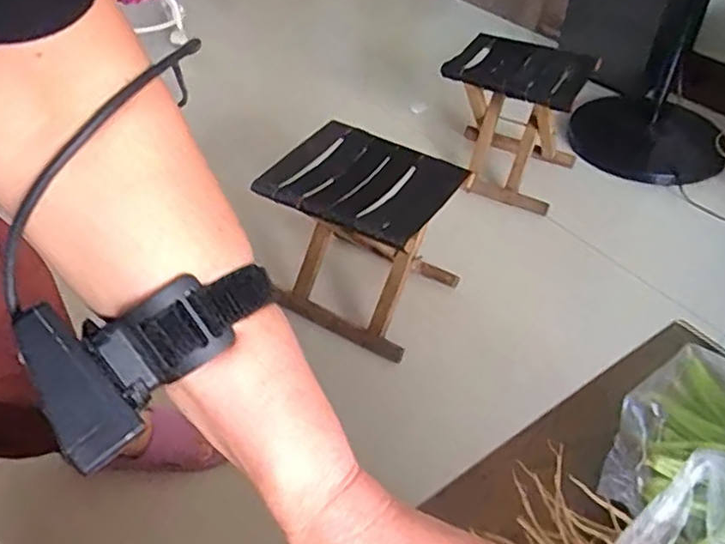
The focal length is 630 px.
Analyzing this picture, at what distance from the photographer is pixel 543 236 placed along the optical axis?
1.434m

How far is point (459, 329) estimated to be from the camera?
1.284 m

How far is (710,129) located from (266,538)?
1.612m

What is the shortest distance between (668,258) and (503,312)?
641mm

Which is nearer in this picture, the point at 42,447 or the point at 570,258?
the point at 42,447

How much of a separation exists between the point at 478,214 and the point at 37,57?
1312 mm

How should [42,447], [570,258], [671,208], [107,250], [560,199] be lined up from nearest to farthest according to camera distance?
[107,250] → [42,447] → [570,258] → [671,208] → [560,199]

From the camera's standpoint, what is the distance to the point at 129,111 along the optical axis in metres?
0.266

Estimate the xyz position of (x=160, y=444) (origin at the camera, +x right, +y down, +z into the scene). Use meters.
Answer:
(-0.314, 0.268, 1.009)

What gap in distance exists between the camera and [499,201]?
1.530 metres

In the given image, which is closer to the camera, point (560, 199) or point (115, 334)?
point (115, 334)

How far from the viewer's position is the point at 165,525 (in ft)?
3.159

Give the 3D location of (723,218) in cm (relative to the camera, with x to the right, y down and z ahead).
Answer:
(89.9, -13.3, 151.3)

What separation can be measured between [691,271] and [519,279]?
0.596m

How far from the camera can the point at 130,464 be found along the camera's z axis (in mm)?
1000

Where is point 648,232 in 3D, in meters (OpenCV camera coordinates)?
(0.781, -0.107, 1.672)

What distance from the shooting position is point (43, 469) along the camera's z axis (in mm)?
963

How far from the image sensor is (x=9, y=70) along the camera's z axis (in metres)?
0.240

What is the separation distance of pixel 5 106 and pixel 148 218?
6.8cm

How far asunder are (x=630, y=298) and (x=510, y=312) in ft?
0.815

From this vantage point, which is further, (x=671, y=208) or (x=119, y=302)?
(x=671, y=208)

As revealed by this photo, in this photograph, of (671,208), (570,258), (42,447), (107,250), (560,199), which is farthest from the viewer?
(560,199)

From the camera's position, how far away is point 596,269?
4.412 ft
